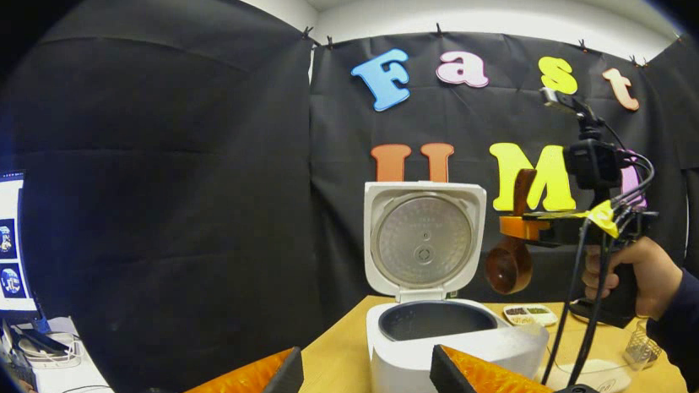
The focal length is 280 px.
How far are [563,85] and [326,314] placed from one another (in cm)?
155.1

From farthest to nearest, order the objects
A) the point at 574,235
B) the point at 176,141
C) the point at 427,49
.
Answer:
1. the point at 427,49
2. the point at 176,141
3. the point at 574,235

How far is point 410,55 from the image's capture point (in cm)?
104.5

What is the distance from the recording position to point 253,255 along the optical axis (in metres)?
0.826

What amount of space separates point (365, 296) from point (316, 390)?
24.81 inches

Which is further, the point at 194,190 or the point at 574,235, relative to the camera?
the point at 194,190

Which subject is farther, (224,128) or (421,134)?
(421,134)

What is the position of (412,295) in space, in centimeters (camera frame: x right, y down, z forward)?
(10.9, 19.5, 43.0)

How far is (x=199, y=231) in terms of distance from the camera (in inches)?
28.07

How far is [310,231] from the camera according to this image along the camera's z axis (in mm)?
997

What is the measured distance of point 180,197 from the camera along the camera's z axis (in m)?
0.682

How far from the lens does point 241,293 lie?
2.518 feet

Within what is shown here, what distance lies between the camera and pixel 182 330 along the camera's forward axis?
1.970 ft

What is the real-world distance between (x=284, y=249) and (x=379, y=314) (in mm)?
593

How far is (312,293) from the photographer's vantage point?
3.162 feet

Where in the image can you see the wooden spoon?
[509, 264]

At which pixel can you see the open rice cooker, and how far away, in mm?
[426,348], 225 mm

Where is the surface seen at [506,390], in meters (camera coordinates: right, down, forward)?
(0.063, 0.088, 0.067)

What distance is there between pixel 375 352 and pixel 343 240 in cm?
75.9
